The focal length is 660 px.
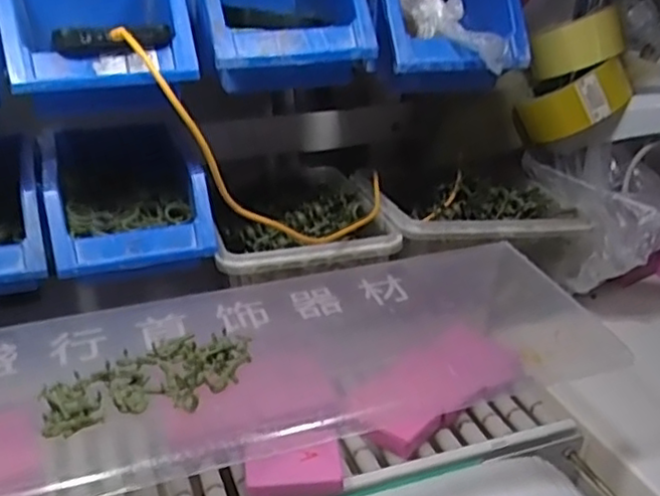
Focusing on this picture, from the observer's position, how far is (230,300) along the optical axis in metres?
0.499

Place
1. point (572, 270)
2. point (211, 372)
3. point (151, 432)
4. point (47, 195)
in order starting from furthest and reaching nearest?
point (572, 270) > point (47, 195) > point (211, 372) > point (151, 432)

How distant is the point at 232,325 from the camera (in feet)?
1.540

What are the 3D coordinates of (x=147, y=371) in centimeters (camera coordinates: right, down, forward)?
(-11.8, 7.9, 41.3)

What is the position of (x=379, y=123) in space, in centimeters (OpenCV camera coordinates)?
(5.3, -13.6, 73.6)

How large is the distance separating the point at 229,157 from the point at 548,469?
0.400 m

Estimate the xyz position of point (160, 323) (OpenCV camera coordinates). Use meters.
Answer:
(-0.123, 0.055, 0.469)

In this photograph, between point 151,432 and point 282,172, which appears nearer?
point 151,432

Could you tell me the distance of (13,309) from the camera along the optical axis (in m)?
0.684

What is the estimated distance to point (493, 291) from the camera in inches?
24.69

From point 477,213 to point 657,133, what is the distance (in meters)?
0.190

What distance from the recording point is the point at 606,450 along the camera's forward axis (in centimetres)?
51.8

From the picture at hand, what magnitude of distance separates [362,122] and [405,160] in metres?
0.075

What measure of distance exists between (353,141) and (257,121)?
14.5 cm

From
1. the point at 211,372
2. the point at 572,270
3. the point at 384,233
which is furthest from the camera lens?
the point at 572,270

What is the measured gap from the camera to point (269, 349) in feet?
1.515

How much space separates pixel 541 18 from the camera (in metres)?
0.676

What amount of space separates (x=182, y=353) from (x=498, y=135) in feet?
1.384

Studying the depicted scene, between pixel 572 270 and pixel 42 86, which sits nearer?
pixel 42 86

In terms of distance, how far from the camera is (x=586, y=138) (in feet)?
2.153

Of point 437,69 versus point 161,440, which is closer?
point 161,440

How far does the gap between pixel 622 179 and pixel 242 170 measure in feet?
1.241

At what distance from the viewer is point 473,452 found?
1.627ft
